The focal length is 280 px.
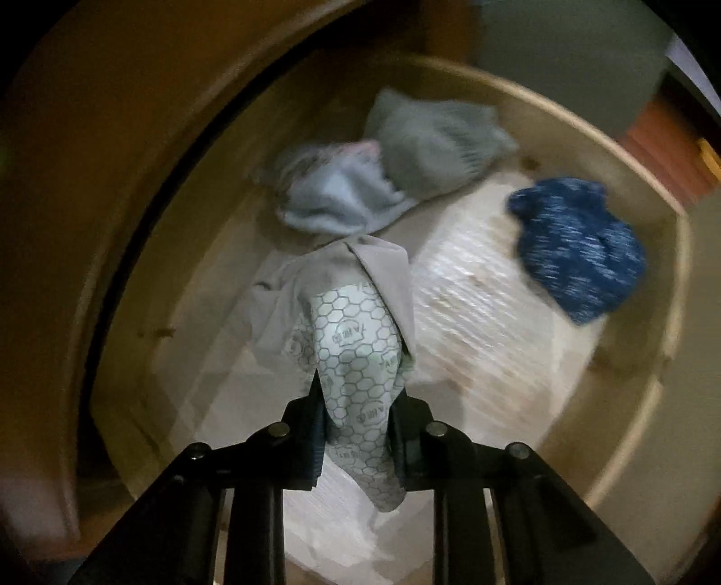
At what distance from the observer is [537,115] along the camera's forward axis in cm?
13.5

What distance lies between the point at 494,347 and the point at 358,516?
0.151 m

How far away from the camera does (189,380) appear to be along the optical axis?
201mm

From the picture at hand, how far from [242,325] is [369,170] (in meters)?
0.149

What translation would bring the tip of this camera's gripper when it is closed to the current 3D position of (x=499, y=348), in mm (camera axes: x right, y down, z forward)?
(88, -7, 26)

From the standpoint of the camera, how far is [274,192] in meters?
0.213

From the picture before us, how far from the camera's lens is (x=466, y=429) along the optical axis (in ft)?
0.501

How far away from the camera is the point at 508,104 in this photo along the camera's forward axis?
5.68 inches

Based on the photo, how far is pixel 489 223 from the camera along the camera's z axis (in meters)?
0.170

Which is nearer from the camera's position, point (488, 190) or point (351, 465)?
point (351, 465)

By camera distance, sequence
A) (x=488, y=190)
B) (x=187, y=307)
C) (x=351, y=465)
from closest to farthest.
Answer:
1. (x=351, y=465)
2. (x=488, y=190)
3. (x=187, y=307)

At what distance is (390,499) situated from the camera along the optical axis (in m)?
0.097

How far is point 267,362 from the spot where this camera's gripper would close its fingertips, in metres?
0.088

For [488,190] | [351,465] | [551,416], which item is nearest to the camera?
[351,465]

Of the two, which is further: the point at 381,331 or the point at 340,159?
the point at 340,159

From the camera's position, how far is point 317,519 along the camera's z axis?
16.1 centimetres

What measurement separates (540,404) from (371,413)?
0.127 m

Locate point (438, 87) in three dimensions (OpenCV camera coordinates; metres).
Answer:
(0.066, -0.181, 0.171)

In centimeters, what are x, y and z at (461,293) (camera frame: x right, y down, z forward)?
(6.5, -0.7, 16.8)

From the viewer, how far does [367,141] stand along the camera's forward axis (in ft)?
0.615

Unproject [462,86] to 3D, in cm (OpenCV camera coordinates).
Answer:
(8.1, -17.2, 15.7)

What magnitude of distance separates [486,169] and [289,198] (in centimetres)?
15.2

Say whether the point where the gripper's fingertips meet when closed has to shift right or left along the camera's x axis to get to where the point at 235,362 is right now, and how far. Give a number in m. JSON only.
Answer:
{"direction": "left", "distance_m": 0.094}

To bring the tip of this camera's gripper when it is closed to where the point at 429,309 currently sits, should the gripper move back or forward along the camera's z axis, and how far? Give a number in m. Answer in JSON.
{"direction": "forward", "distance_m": 0.040}

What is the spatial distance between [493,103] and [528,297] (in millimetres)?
151

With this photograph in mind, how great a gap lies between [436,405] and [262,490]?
0.129 m
